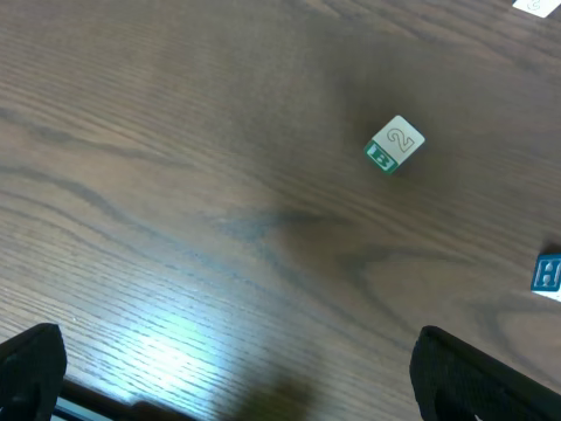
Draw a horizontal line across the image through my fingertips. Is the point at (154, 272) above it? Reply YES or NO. YES
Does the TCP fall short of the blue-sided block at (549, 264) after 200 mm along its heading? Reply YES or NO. NO
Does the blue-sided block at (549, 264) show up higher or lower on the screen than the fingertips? higher
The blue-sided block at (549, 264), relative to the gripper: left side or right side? right
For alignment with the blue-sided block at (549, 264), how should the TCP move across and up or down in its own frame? right 243 mm, down 91 mm
